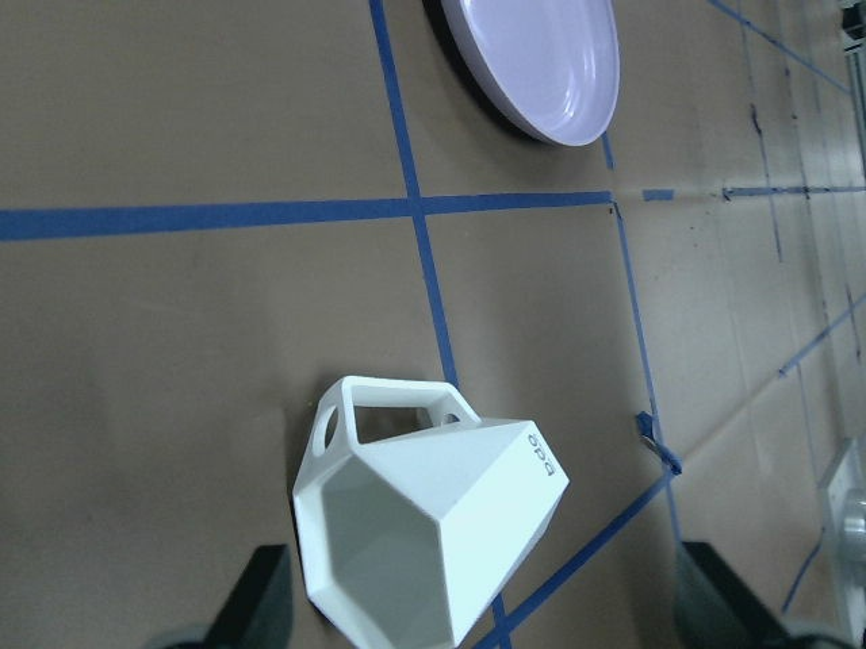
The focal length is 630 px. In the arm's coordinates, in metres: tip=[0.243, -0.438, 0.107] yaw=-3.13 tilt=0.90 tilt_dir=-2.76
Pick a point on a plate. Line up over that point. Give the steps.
Plate: pixel (543, 57)
Spot straight below the gripper: (236, 519)
Gap right in the picture ≈ 0.215 m
Gap up in the picture ≈ 0.293 m
Picture right, in the arm's axes = (cos(yaw), sin(yaw)) = (cos(-3.13), sin(-3.13)) = (-1.000, -0.012)
Picture up, in the arm's axes = (-sin(yaw), cos(yaw)) = (0.012, -1.000)
Move = gap right * picture right + gap up * picture up = 0.215 * (-1.000, -0.012) + 0.293 * (0.012, -1.000) = (-0.211, -0.296) m
Target = tip + move = (0.243, -0.438) + (-0.211, -0.296) = (0.032, -0.734) m
Length of the move = sqrt((-0.211)^2 + (-0.296)^2) = 0.364 m
Lined up before moving (within 0.02 m)? 0.364 >= 0.02, so no
